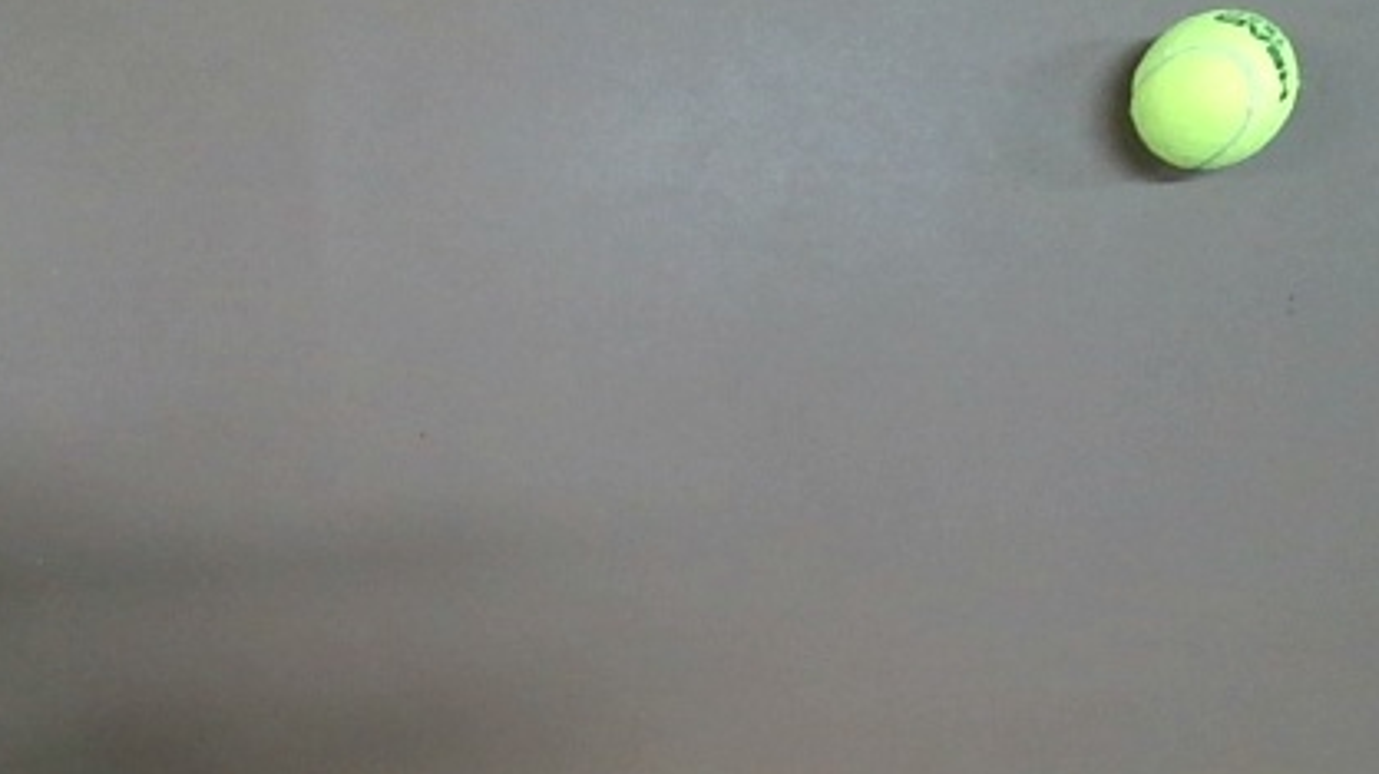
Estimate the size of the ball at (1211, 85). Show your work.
True size ≈ 6.5 cm
Edge pixels: (1161, 35), (1266, 140)
Size in the image = √((1266 - 1161)² + (140 - 35)²) = 148 px
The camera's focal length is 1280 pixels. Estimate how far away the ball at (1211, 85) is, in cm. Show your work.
Distance = focal length · true size / size in the image = 1280 · 6.5 / 148 = 56.2 cm
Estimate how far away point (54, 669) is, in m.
0.67
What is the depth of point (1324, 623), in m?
0.65
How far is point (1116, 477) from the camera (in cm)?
63.9
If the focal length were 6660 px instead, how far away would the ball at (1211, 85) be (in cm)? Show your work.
Distance = focal length · true size / size in the image = 6660 · 6.5 / 148 = 292.5 cm
